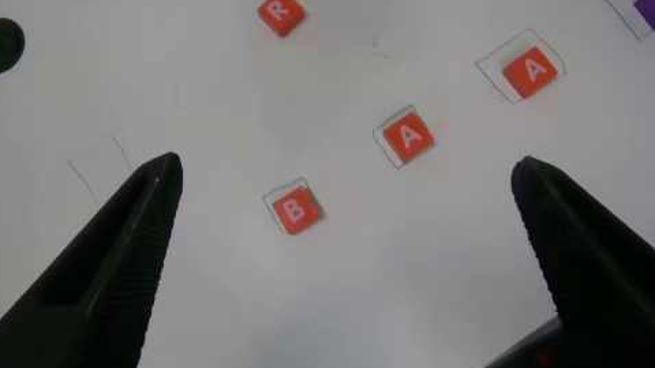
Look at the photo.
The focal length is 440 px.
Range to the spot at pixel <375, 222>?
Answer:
I'd say 372 mm.
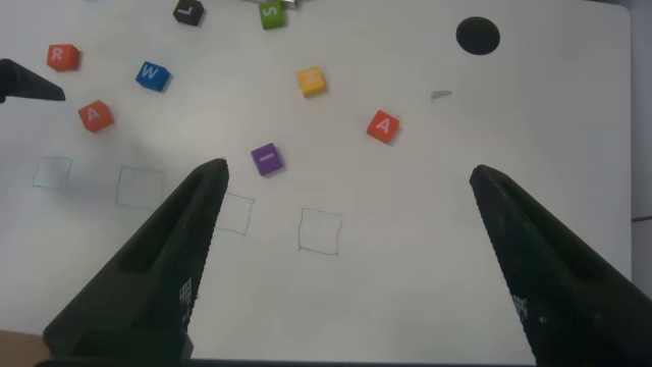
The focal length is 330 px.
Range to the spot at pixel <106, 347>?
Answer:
I'd say 70 mm.
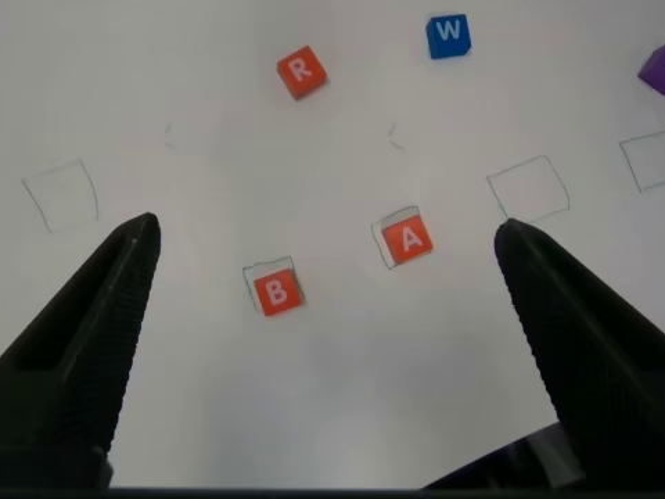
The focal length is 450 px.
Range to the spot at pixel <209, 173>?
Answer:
I'd say 356 mm.
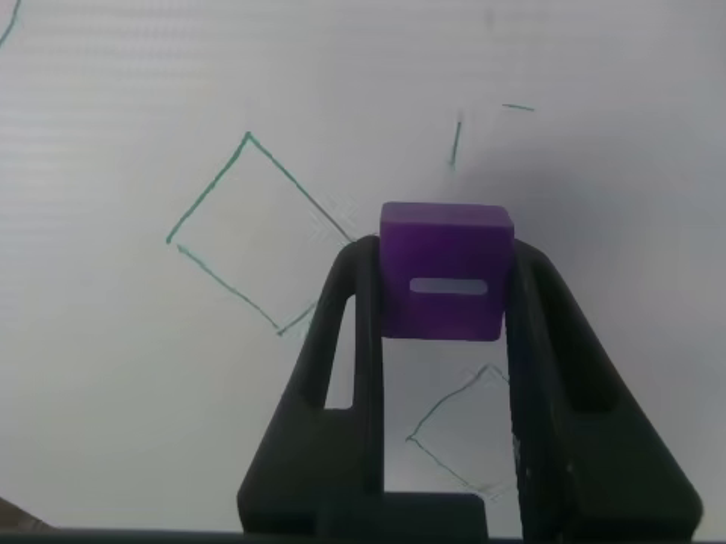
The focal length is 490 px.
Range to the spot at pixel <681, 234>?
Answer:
I'd say 146 mm.
